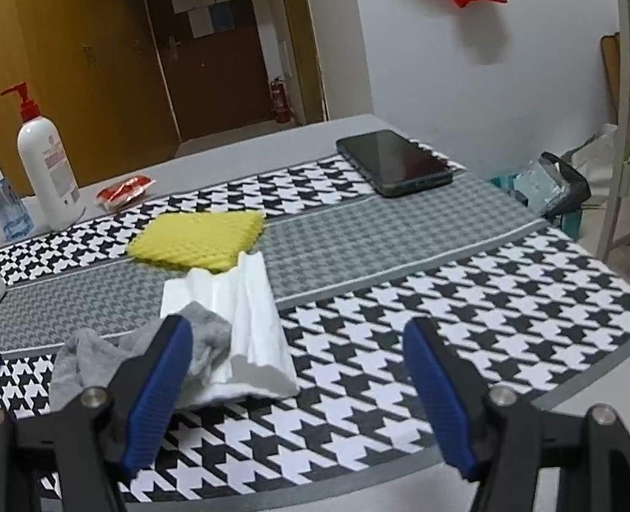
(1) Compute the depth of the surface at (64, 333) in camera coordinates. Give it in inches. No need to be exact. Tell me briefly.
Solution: Close to 9 inches.
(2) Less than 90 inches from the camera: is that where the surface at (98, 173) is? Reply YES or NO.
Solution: YES
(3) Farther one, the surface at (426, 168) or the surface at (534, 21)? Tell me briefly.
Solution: the surface at (534, 21)
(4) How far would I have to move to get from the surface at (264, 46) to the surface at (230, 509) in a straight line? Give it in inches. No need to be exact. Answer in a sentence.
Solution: The distance is about 154 inches.
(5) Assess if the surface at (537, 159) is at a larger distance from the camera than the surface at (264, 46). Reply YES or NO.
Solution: NO
